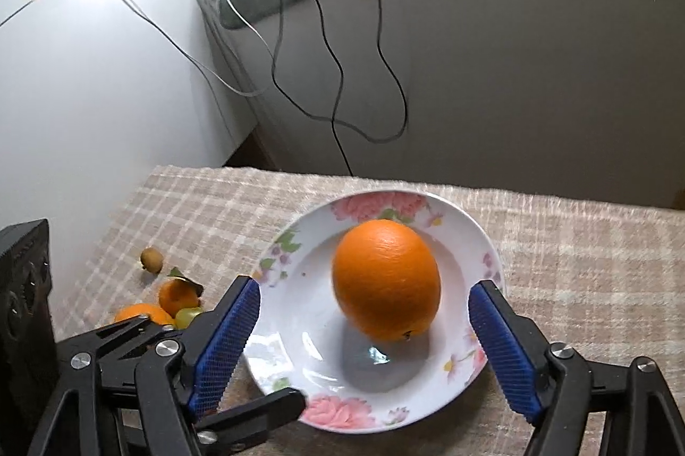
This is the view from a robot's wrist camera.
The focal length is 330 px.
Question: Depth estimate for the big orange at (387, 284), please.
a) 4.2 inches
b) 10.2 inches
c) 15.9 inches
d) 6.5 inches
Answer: d)

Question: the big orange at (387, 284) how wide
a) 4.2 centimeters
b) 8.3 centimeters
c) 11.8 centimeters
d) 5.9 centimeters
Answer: d)

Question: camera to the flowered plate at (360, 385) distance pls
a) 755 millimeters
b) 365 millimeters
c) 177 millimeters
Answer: c)

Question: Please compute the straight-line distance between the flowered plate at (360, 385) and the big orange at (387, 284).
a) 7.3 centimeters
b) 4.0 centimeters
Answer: a)

